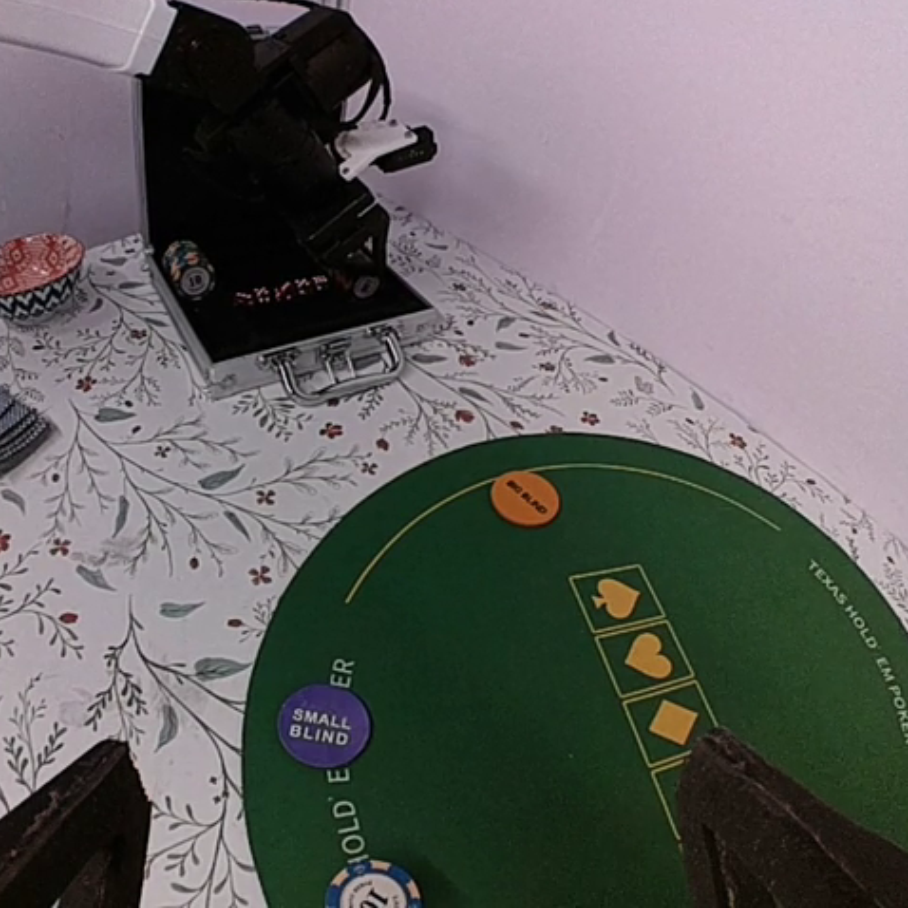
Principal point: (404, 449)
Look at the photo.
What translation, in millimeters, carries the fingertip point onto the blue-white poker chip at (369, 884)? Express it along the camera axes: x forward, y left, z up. (137, 16, -131)
